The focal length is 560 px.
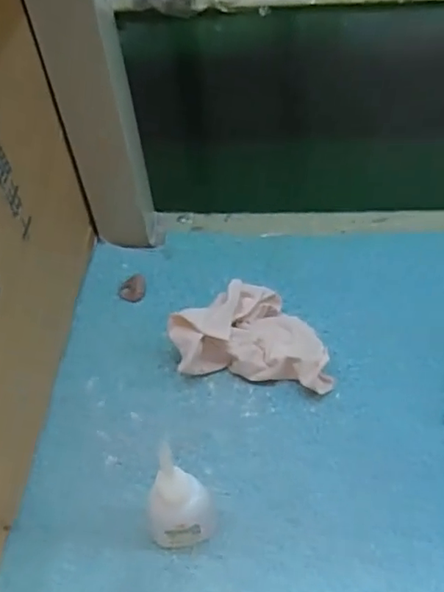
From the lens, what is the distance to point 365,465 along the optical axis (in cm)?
30.9

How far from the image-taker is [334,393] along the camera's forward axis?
34.6 centimetres

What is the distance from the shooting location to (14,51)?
12.03 inches

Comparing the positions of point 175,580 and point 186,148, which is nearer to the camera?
point 175,580

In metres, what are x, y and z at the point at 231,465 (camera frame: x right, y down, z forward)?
(0.005, 0.098, 0.318)

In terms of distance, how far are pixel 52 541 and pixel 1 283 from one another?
0.461 feet

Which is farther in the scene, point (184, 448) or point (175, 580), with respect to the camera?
point (184, 448)

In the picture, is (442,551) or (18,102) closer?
(442,551)

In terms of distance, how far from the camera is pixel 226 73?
0.775 m

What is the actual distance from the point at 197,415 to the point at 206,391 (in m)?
0.017

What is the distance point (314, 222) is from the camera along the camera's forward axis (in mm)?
454

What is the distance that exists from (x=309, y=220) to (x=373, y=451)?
207 millimetres

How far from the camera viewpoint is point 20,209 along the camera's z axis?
1.011 ft

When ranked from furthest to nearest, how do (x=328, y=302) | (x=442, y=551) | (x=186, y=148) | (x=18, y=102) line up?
(x=186, y=148), (x=328, y=302), (x=18, y=102), (x=442, y=551)

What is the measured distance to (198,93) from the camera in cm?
78.1

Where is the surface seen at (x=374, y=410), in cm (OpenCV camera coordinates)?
(9.2, 6.9, 33.4)

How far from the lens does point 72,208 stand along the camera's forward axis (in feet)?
1.284

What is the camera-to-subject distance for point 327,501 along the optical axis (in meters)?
0.296

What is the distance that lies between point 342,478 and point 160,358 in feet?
0.461

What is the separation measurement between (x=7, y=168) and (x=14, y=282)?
59mm

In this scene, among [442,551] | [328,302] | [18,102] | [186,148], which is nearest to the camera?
[442,551]

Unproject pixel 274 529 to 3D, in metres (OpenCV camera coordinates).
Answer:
(0.028, 0.123, 0.290)

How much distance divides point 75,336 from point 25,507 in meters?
0.117
